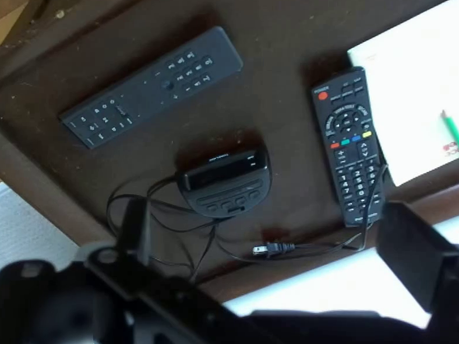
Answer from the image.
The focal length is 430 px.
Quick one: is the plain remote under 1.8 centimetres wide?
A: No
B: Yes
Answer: A: No
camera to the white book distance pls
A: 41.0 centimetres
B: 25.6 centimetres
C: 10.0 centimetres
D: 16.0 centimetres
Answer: A: 41.0 centimetres
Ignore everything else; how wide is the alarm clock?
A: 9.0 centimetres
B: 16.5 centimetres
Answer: A: 9.0 centimetres
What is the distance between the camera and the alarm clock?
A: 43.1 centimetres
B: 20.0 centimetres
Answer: A: 43.1 centimetres
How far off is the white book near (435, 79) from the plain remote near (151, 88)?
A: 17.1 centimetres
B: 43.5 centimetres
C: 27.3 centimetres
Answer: C: 27.3 centimetres
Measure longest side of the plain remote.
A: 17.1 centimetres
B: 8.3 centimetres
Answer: A: 17.1 centimetres
